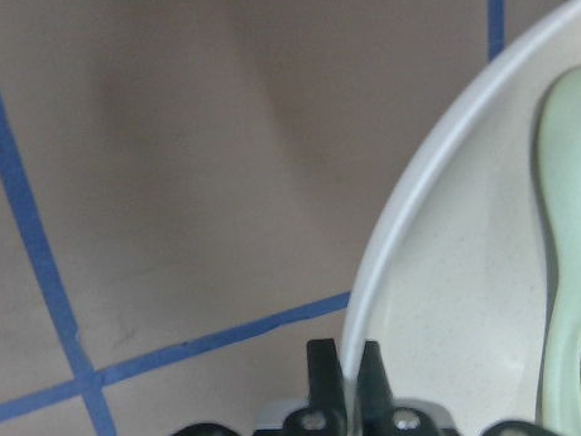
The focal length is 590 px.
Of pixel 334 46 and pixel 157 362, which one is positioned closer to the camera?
pixel 334 46

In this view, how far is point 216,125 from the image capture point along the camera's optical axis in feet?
0.911

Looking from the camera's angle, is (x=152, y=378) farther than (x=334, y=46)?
Yes

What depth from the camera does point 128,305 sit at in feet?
0.959

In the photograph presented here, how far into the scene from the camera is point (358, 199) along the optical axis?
0.313m

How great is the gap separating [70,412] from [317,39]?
22.3 centimetres

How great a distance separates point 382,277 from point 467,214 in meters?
0.042

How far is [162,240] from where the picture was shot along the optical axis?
0.287m

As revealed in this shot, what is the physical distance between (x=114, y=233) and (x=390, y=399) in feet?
0.626

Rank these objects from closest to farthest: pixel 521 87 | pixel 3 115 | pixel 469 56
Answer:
pixel 521 87 < pixel 3 115 < pixel 469 56

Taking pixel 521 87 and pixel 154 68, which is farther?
pixel 154 68

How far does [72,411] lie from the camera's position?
30.1 centimetres

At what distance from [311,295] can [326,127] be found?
9.2 centimetres

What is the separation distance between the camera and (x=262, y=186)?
0.294m

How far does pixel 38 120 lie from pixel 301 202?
0.127 metres

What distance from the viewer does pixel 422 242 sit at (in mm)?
163

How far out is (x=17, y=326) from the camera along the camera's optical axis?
27.9cm

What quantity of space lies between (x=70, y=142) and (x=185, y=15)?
0.243ft

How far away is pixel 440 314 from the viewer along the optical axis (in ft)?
0.576

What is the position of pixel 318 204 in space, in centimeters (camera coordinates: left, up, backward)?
(-1.5, 0.7, -30.7)

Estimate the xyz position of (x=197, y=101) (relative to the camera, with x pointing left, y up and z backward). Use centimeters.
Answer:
(4.2, 5.3, -27.1)

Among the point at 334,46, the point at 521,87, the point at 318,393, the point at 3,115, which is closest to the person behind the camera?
the point at 318,393

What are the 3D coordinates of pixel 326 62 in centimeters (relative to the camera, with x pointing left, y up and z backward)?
(-1.7, 7.4, -28.4)
